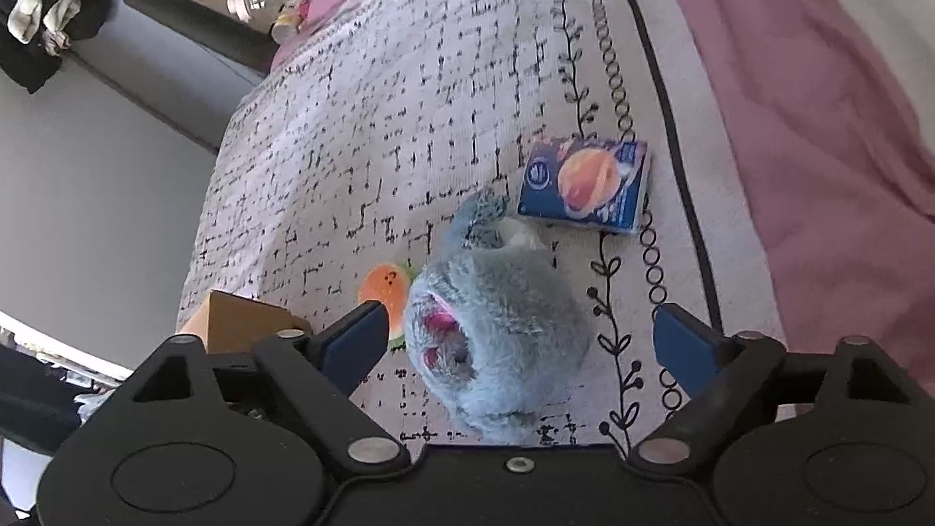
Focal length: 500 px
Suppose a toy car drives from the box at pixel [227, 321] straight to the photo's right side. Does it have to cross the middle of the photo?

yes

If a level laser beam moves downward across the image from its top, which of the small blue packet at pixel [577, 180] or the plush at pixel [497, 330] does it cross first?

the small blue packet

